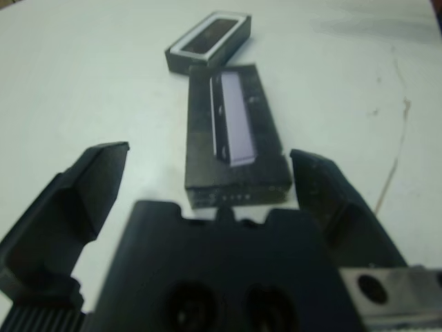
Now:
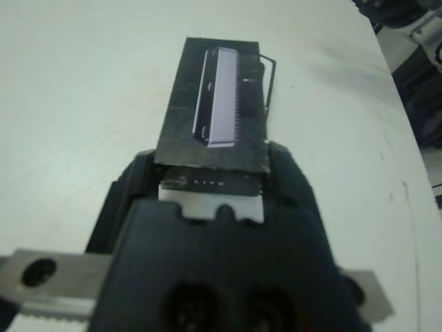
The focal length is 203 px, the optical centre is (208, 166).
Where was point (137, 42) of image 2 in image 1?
[147, 29]
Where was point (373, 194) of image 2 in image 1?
[348, 108]
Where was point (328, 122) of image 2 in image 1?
[313, 55]
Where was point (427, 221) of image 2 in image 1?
[437, 136]
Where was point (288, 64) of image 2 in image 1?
[284, 19]
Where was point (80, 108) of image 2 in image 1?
[94, 67]
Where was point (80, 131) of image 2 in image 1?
[89, 78]
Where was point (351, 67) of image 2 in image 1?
[372, 11]
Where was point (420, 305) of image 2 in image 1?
[383, 211]
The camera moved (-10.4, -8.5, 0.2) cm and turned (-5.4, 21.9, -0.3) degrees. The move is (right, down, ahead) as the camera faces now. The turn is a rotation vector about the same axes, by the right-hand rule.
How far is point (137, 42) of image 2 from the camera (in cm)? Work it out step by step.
Same point in image 1: (147, 29)
Lens distortion: small
Without the rotation = (147, 29) rotated by (5.4, -21.9, 0.3) degrees = (36, -40)
Shift in x = 36 − 137 = -101 px
Pixels from centre = 36 − 208 = -172 px
Depth = (focal length × move right − pixels from centre × move ahead) / shift = (203 × (-10.4) − (-172) × 0.2) / (-101) = (-2111.2 − (-34.4)) / (-101) = -2076.8 / (-101) = 20.6 cm
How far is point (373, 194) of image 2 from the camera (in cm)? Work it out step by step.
Same point in image 1: (348, 108)
Lens distortion: small
Without the rotation = (348, 108) rotated by (5.4, -21.9, 0.3) degrees = (256, 98)
Shift in x = 256 − 373 = -117 px
Pixels from centre = 256 − 208 = 48 px
Depth = (focal length × move right − pixels from centre × move ahead) / shift = (203 × (-10.4) − 48 × 0.2) / (-117) = (-2111.2 − 9.6) / (-117) = -2120.8 / (-117) = 18.1 cm
